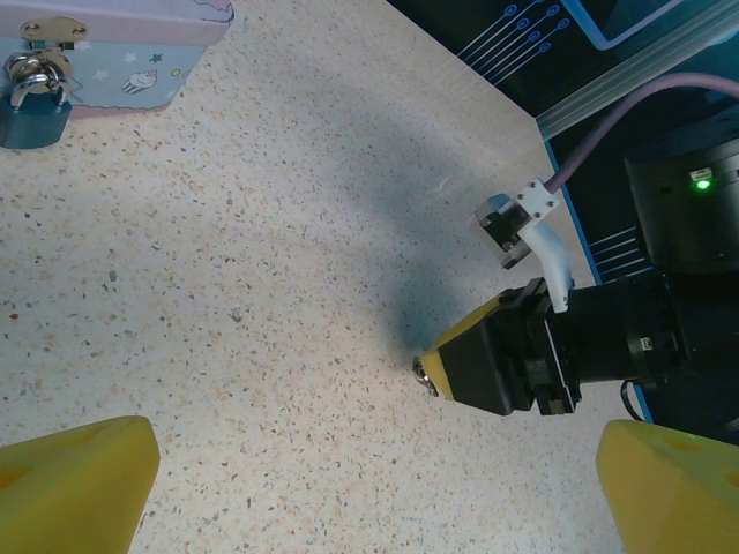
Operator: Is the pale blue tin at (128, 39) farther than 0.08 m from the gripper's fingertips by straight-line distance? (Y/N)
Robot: Y
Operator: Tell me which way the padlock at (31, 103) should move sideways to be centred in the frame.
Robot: right
